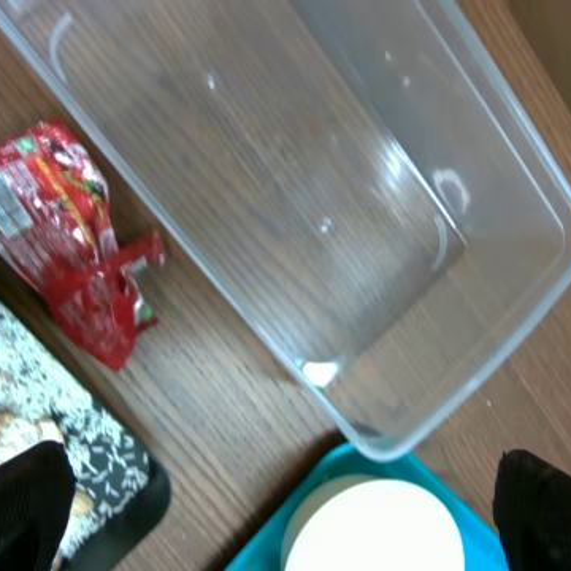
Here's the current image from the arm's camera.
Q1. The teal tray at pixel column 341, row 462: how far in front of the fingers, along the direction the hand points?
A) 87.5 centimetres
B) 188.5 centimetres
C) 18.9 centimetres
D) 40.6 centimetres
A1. C

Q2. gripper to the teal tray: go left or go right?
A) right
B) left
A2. A

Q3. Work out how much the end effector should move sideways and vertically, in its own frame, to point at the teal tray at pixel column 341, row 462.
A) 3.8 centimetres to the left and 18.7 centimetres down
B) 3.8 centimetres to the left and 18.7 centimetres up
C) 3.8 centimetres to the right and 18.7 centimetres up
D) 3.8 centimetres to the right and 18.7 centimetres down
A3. D

